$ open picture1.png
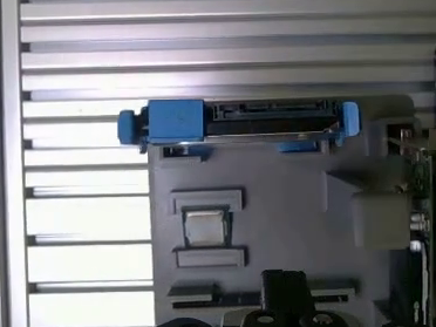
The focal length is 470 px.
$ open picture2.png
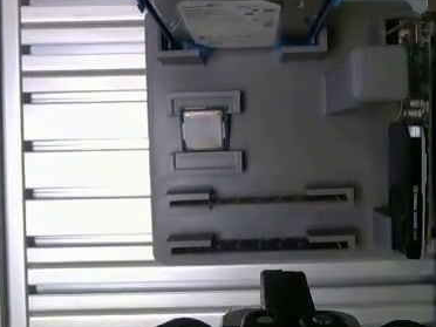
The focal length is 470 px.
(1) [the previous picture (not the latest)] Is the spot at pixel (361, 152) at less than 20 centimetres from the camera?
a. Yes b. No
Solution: b.
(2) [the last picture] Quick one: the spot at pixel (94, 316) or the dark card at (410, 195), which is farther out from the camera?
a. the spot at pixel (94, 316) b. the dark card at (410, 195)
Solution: a.
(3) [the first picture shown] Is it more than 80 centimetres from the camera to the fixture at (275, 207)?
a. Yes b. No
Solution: b.
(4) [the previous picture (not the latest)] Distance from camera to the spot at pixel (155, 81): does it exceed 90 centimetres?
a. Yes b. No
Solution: b.
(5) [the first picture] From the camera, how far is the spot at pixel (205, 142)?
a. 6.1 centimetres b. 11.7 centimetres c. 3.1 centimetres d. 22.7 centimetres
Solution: d.
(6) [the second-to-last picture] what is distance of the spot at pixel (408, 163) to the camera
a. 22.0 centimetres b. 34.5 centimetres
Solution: b.
